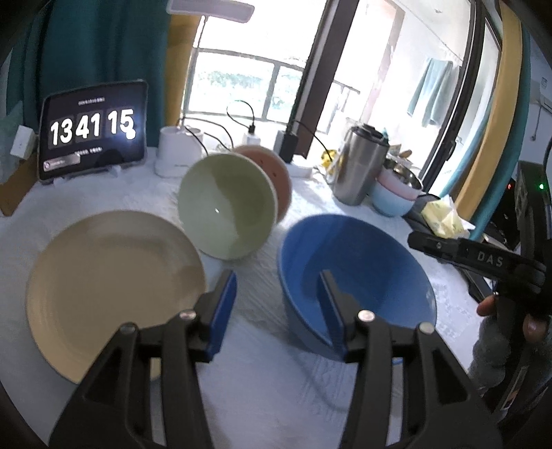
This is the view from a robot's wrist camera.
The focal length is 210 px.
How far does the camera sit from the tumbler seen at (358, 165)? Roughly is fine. approximately 37 cm
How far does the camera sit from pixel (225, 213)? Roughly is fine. approximately 27 cm
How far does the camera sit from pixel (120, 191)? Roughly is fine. approximately 27 cm
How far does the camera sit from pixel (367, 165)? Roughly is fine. approximately 37 cm
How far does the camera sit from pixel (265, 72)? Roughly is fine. approximately 157 cm
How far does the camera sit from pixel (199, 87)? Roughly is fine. approximately 150 cm
